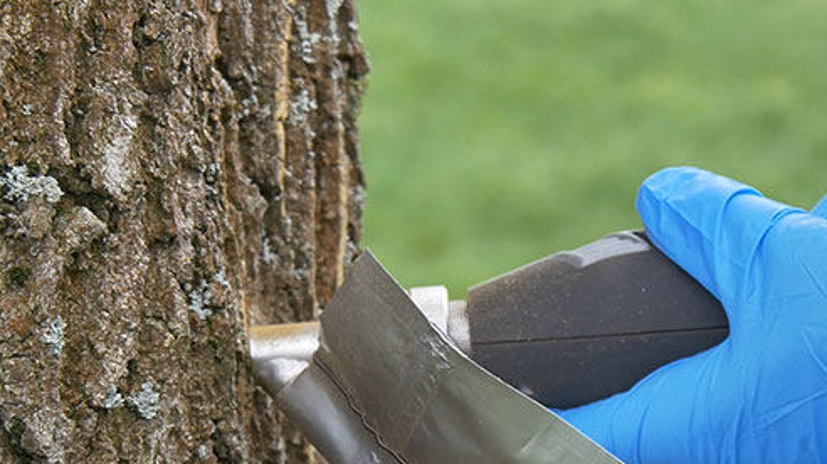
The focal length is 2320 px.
Estimate the real-world distance between the tool nozzle at 305,338 and the blue nitrile glove at 792,360. [millimeters] 128 mm
If I'm looking through this camera, how far away is the tool nozzle at 305,338? [millimeters] 594 mm
distance camera pixel 417,392
[millimeters] 575 mm
